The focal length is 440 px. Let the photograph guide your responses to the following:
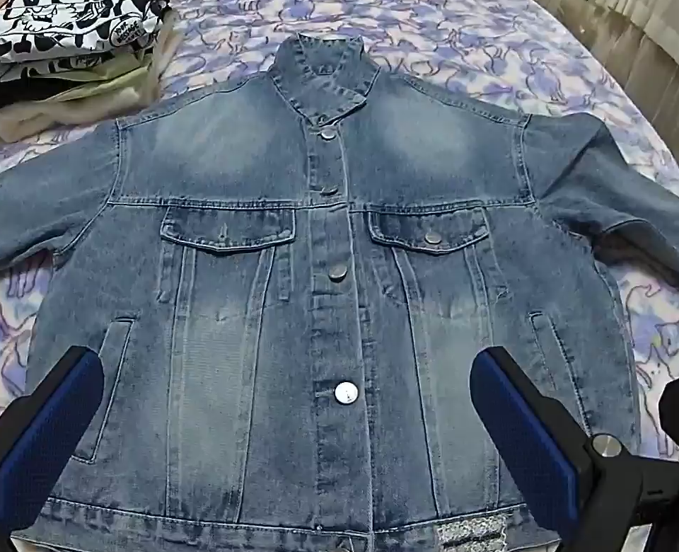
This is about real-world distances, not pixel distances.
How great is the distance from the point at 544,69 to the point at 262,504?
72.0cm

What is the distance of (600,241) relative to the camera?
0.43 metres

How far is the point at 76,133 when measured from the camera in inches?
19.96

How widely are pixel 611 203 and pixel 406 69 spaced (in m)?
0.35

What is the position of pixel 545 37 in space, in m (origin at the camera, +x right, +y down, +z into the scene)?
(0.414, -0.436, 0.682)

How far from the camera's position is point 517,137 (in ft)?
1.68

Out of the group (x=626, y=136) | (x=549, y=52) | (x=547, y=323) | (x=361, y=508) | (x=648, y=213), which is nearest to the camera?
(x=361, y=508)

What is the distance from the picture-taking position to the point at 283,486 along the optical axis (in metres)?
0.29

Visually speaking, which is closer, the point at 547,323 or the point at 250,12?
the point at 547,323

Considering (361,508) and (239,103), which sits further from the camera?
(239,103)

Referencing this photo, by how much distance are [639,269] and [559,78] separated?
0.37 meters

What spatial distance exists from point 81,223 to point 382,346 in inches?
12.52

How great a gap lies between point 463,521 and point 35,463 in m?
0.30

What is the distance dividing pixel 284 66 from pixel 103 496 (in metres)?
0.54

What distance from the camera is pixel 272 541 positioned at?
265 mm

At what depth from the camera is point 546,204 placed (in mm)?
441

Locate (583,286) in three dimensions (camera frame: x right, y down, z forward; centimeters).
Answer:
(24.6, 1.7, 39.0)

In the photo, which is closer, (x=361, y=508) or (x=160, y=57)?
(x=361, y=508)

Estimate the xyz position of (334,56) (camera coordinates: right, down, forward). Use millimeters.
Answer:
(0, -317, 583)

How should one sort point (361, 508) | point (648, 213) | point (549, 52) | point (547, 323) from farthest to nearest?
1. point (549, 52)
2. point (648, 213)
3. point (547, 323)
4. point (361, 508)

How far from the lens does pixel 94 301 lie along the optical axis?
35.0cm

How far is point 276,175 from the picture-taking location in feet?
1.51

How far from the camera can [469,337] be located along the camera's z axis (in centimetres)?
35.8
